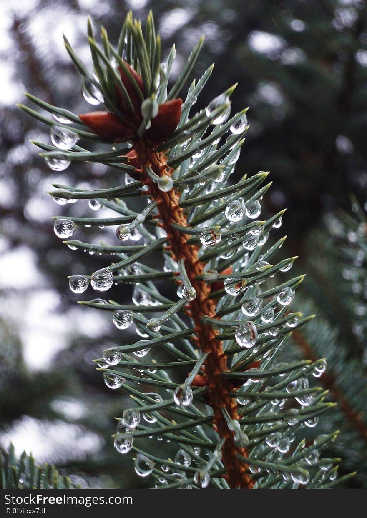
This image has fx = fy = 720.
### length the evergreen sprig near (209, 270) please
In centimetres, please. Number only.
9.3

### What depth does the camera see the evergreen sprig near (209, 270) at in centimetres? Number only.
14.2

